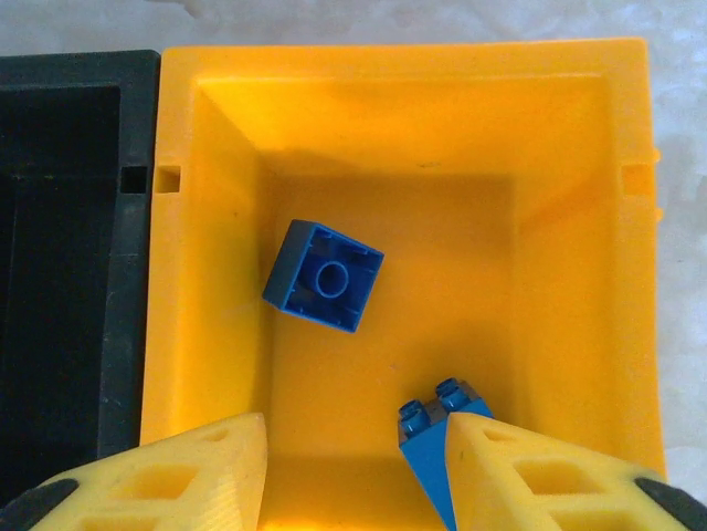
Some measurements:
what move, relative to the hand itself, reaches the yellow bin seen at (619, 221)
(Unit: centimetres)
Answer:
Approximately 6 centimetres right, 4 centimetres up and 3 centimetres forward.
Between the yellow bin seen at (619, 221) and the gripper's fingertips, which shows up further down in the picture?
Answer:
In the picture, the gripper's fingertips appear further down.
